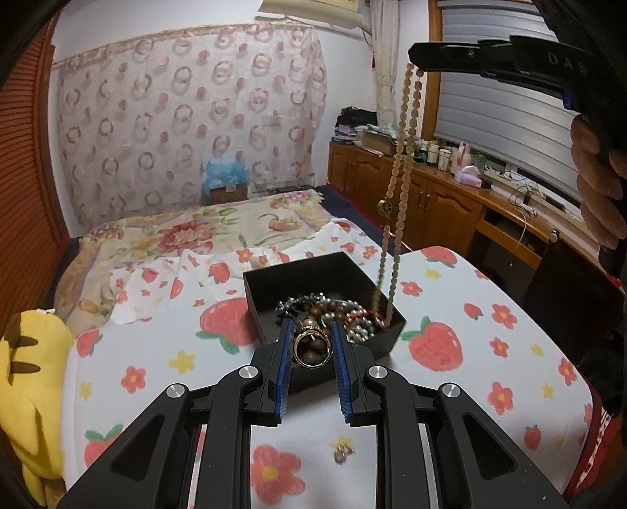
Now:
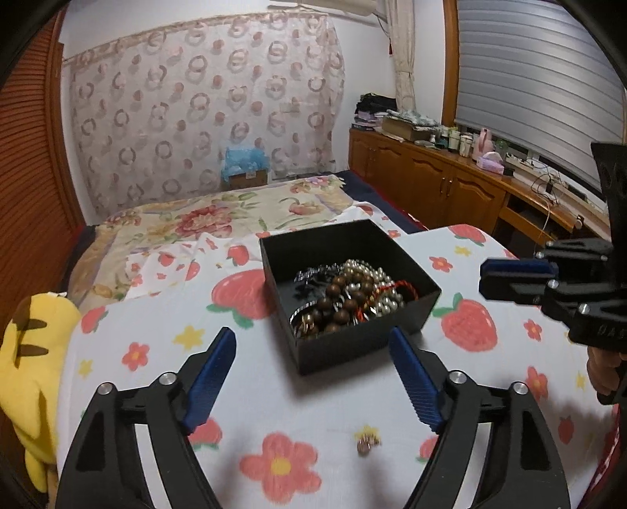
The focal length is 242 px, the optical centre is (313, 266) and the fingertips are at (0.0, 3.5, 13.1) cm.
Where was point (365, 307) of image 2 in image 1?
[338, 334]
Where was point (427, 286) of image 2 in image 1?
[393, 318]
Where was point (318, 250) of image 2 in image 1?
[296, 279]
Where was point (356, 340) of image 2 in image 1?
[330, 365]
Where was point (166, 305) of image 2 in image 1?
[158, 331]
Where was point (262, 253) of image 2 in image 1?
[245, 284]
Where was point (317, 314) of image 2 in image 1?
[295, 342]
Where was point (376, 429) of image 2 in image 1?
[350, 440]
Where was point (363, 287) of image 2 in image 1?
[336, 316]
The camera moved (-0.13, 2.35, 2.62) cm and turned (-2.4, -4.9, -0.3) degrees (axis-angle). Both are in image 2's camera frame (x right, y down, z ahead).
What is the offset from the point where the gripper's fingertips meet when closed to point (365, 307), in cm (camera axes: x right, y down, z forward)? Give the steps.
In image 1: (338, 334)
Lens distortion: too large to triangulate
Depth ≈ 21.0 cm
Right of the camera ≈ 4.7 cm
Down from the camera ≈ 3.7 cm
From the fingertips = (right, down, depth) − fingertips = (4.7, 3.7, 21.0) − (0.0, 3.5, 13.1) = (4.7, 0.2, 7.9) cm
Between the fingers? no
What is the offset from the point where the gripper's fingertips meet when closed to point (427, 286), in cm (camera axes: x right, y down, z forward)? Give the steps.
In image 1: (393, 318)
Lens distortion: too large to triangulate
Depth ≈ 19.8 cm
Right of the camera ≈ 10.2 cm
Down from the camera ≈ 1.8 cm
From the fingertips = (right, down, depth) − fingertips = (10.2, 1.8, 19.8) − (0.0, 3.5, 13.1) = (10.2, -1.7, 6.7) cm
Between the fingers? no
